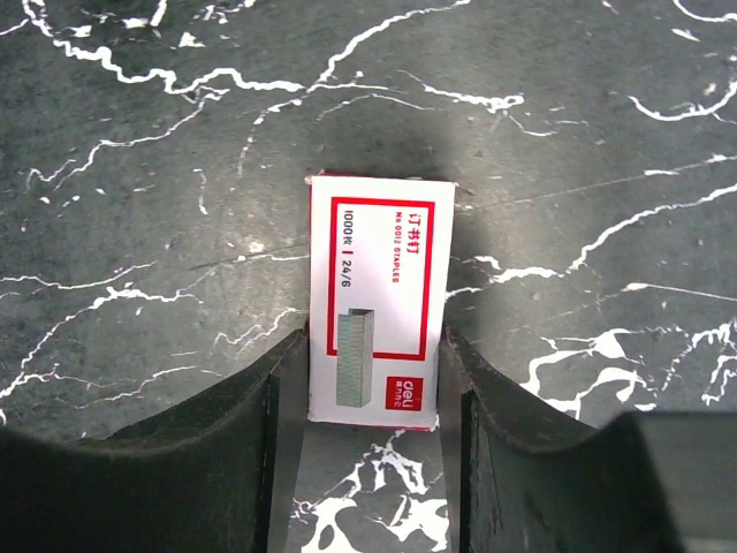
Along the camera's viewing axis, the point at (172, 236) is 15.0 cm out.
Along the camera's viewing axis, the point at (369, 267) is 13.3 cm out.
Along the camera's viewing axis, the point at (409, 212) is 12.9 cm out.
